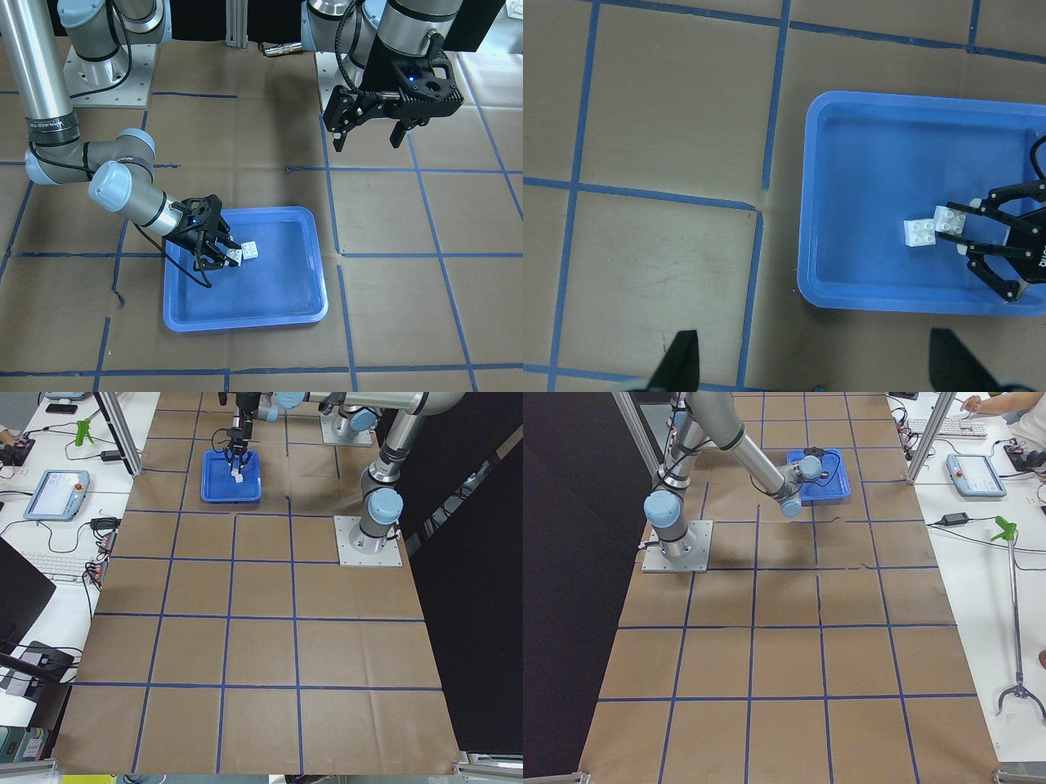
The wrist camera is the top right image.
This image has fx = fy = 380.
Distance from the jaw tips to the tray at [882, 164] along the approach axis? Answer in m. roughly 0.341 meters
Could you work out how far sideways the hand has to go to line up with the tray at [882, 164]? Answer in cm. 11.0 centimeters right
